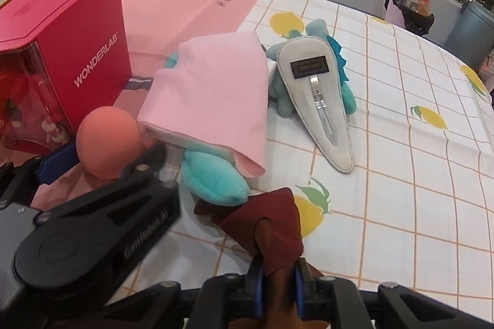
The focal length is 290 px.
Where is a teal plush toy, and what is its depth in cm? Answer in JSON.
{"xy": [216, 177], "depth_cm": 17.3}
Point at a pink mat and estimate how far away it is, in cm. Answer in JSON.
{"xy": [193, 2], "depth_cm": 32.3}
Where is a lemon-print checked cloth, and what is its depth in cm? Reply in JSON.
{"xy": [420, 175], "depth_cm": 25.0}
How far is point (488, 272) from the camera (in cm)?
21.6
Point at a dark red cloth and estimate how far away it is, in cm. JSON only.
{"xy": [273, 229], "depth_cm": 13.1}
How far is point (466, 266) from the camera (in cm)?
21.5
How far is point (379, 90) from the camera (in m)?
0.299
